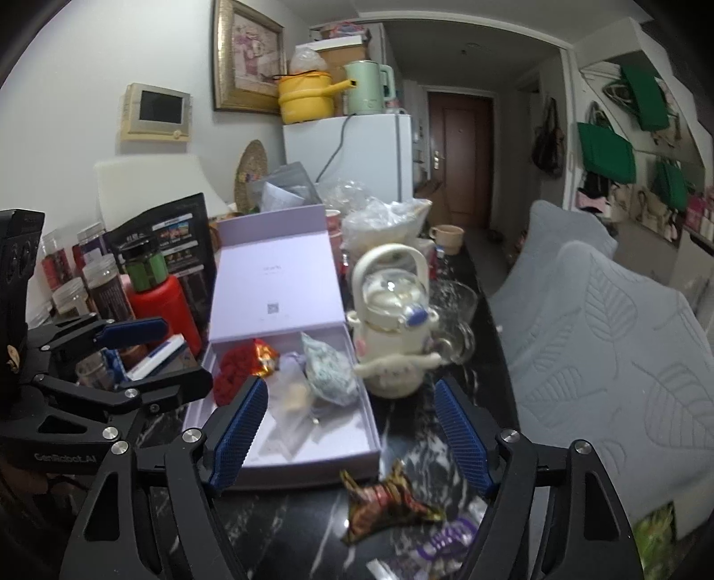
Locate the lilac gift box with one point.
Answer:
(313, 464)

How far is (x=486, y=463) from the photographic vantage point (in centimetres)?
6.6

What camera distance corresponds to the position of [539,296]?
0.633 meters

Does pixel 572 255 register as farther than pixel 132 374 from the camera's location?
Yes

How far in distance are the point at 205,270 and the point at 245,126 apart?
68.8 centimetres

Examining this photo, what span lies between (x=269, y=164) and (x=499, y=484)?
121.1 cm

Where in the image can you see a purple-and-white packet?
(446, 542)

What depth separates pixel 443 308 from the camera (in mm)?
349

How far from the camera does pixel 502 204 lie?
3.034 metres

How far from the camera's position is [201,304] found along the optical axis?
490 millimetres

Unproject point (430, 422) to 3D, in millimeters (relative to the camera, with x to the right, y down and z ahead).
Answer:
(101, 152, 319)

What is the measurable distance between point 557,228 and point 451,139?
322.6cm

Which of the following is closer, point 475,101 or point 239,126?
point 239,126

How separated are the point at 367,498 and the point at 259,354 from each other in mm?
231

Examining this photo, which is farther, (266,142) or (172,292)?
(266,142)

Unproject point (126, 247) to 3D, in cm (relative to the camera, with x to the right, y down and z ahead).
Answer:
(-34.8, -8.8, 31.4)

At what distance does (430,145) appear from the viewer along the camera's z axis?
10.445 ft

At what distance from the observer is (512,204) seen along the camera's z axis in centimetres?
271.3

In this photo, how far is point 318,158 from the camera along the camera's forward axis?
3.168ft
